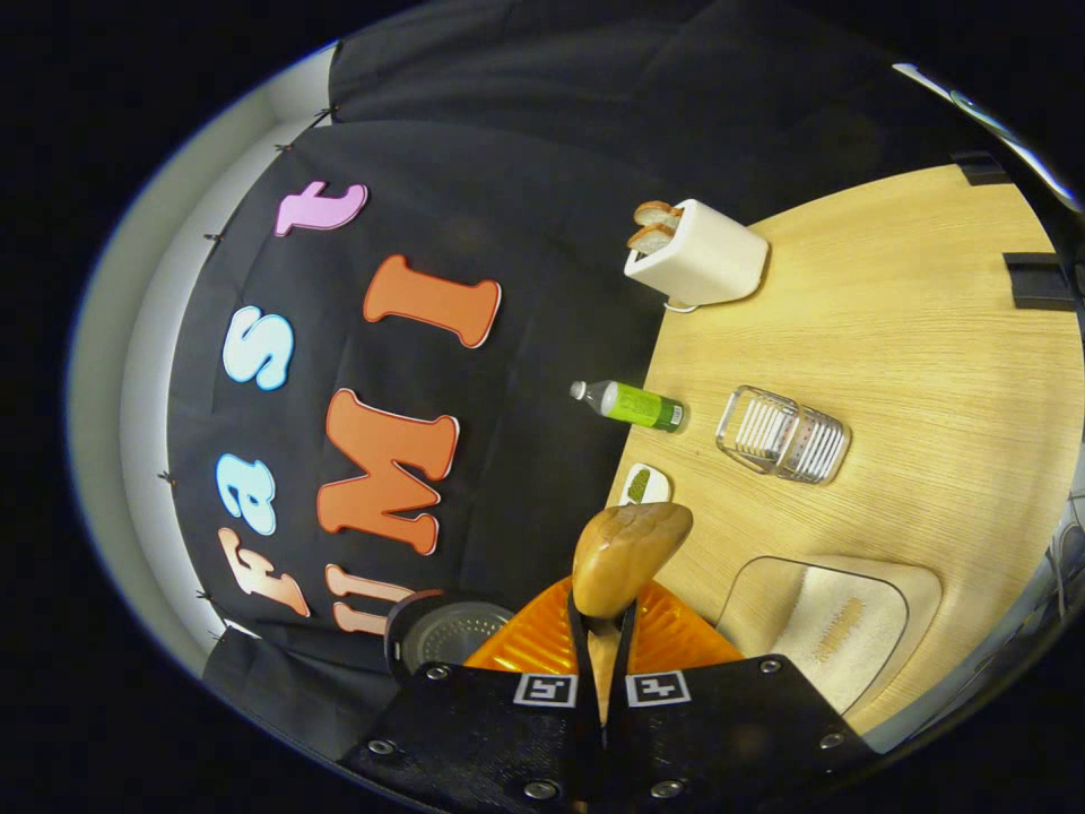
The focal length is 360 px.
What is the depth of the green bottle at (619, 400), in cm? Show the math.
True size ≈ 19.9 cm
Edge pixels: (571, 387), (683, 419)
Apparent size = √((683 - 571)² + (419 - 387)²) = 116 px
Distance from the camera = focal length · true size / apparent size = 360 · 19.9 / 116 = 61.8 cm
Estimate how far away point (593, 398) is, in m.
0.58
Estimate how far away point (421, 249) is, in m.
0.66
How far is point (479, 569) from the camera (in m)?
0.78
